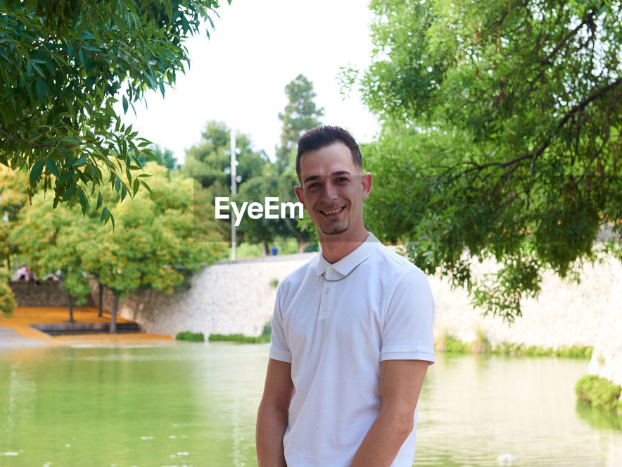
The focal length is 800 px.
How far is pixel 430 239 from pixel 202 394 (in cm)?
880

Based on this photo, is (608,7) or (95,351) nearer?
(608,7)

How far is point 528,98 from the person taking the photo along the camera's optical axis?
5605 millimetres

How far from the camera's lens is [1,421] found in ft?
34.9

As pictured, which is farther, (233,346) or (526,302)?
(233,346)

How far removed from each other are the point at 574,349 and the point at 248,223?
1912 centimetres

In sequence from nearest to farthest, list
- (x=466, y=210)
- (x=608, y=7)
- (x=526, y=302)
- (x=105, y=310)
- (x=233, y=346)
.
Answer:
(x=608, y=7), (x=466, y=210), (x=526, y=302), (x=233, y=346), (x=105, y=310)

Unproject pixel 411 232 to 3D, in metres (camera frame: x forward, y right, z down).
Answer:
(6.29, 0.79, -0.01)

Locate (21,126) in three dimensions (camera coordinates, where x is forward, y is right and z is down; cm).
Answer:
(292, -105, -39)

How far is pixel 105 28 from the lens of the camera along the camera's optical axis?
304 centimetres

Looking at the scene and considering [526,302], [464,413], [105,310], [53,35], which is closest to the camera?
[53,35]

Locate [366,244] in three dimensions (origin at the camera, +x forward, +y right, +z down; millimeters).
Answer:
(1665, 116, 23)

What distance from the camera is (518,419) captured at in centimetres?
1080

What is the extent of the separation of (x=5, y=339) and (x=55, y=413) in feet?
49.4

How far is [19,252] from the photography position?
29716 millimetres

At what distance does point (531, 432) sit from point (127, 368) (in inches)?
411

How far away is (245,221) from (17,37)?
106ft

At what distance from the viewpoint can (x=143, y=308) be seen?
102ft

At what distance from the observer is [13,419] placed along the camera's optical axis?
10.8 m

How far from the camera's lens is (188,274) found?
29.9 m

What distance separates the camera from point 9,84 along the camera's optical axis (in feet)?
7.98

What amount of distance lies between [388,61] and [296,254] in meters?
21.9

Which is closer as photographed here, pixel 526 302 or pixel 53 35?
pixel 53 35
